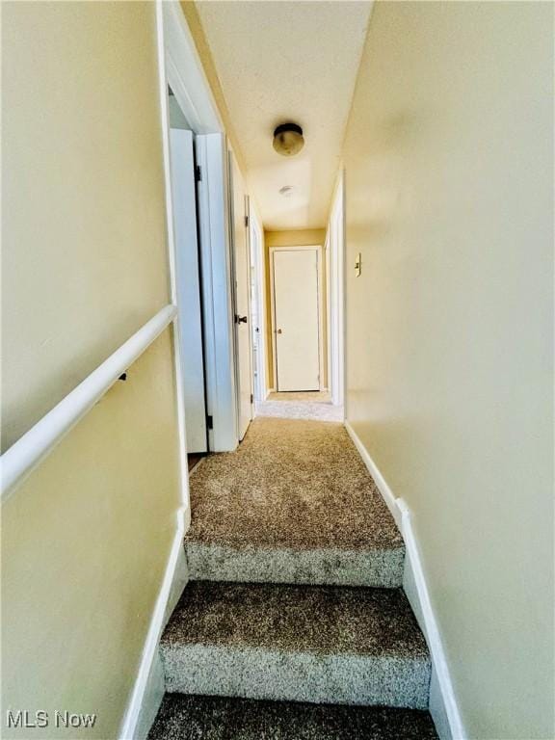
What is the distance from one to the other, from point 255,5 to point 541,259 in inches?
68.5

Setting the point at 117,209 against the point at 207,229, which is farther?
the point at 207,229

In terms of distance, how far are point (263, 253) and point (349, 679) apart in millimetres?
4397

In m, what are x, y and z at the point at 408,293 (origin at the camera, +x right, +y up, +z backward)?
(0.44, 0.26, -1.12)

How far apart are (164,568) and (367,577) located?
69 cm

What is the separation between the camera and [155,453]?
1.03 m

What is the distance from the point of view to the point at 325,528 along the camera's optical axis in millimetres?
1246

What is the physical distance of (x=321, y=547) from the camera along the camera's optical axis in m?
1.16

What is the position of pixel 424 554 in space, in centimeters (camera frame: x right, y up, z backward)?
(44, -56, -100)

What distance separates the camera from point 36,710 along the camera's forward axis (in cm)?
54

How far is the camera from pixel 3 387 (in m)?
0.50

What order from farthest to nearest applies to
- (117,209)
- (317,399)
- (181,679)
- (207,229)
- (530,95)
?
(317,399) > (207,229) > (181,679) > (117,209) > (530,95)

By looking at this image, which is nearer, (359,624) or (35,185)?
(35,185)

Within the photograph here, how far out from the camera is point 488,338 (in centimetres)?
66

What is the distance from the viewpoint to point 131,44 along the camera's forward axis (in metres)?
0.90

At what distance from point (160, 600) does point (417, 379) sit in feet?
3.42

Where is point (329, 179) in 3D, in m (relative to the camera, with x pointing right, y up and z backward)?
(0.49, 1.81, -3.14)

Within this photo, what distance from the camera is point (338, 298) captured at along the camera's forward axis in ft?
10.7

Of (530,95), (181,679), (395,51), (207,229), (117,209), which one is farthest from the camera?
(207,229)

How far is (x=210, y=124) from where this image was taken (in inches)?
70.5

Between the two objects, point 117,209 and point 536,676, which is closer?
point 536,676

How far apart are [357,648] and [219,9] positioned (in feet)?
8.01

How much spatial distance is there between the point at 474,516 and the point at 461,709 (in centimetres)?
48
